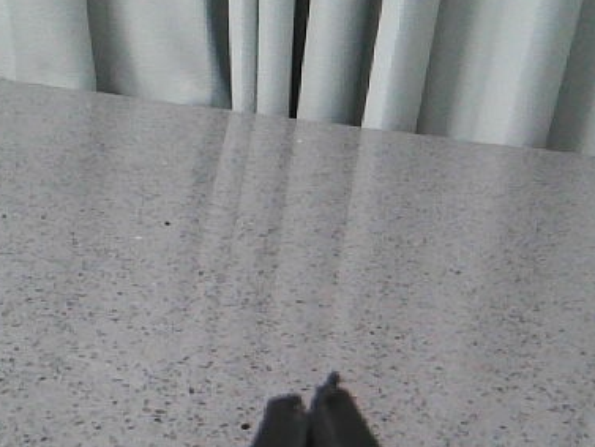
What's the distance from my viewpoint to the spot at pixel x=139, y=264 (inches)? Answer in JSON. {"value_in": 14.4}
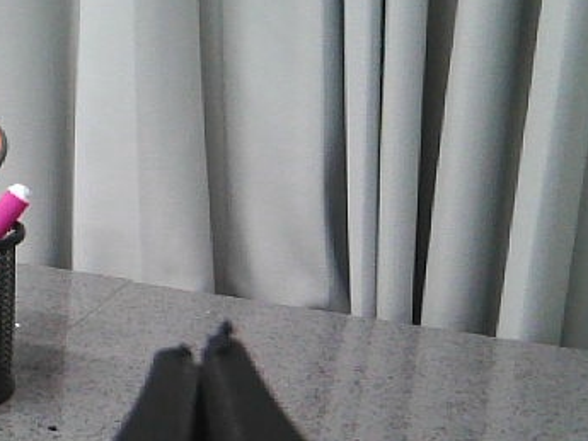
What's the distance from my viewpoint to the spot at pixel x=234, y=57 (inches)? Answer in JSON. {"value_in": 27.7}
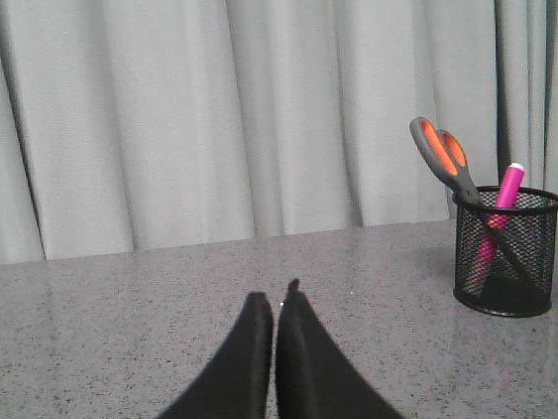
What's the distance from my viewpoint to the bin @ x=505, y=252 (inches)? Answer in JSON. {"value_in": 16.3}
